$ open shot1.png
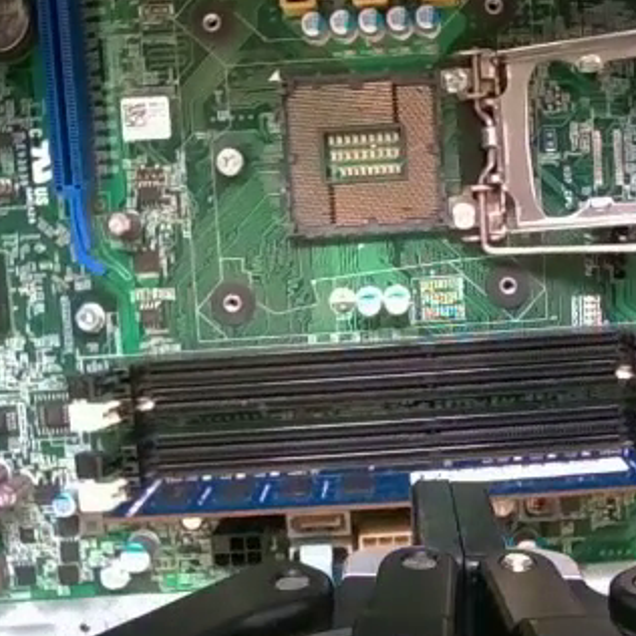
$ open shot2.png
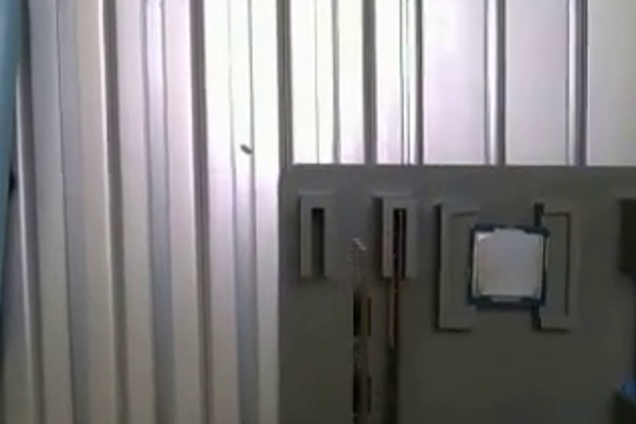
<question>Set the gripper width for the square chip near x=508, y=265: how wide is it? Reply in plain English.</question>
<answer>Approximately 0.034 m.</answer>
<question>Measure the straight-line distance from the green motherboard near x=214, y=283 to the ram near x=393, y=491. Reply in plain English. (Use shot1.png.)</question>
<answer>Estimated: 0.074 m.</answer>
